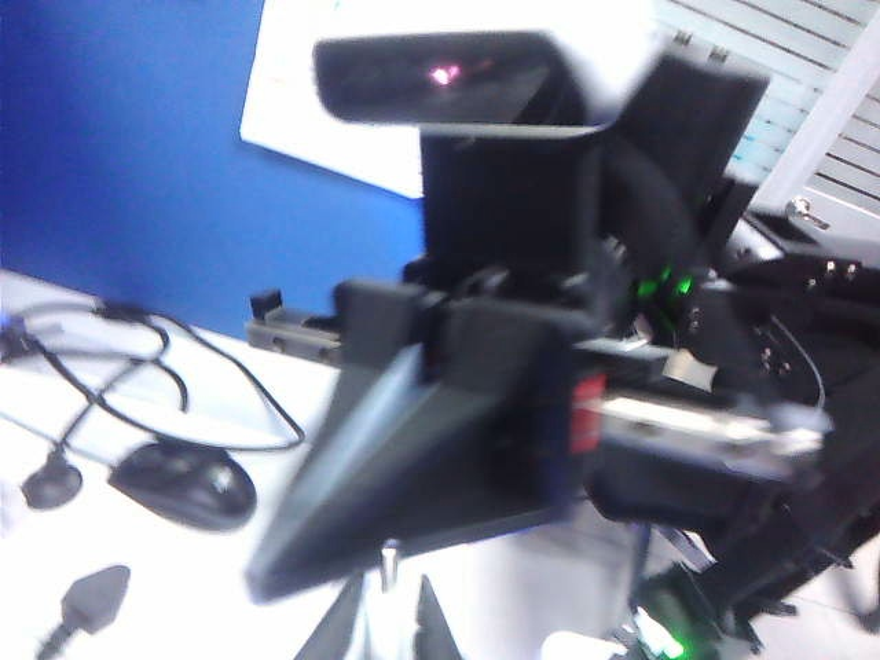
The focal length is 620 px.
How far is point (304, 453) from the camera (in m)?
0.132
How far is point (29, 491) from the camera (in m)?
0.398
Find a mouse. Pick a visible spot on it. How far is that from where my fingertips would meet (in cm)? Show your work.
Where the fingertips would meet: pixel (390, 582), depth ~ 9.5 cm
Mouse: pixel (186, 484), depth ~ 45.4 cm
Ahead = object depth - fingertip depth = 45.4 - 9.5 = 35.9 cm
Right of the fingertips ~ -18.3 cm
Down from the fingertips ~ 7.3 cm
Total distance = sqrt(ahead**2 + right**2 + down**2) = sqrt(35.9**2 + (-18.3)**2 + 7.3**2) = 41.0 cm
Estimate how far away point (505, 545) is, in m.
1.594
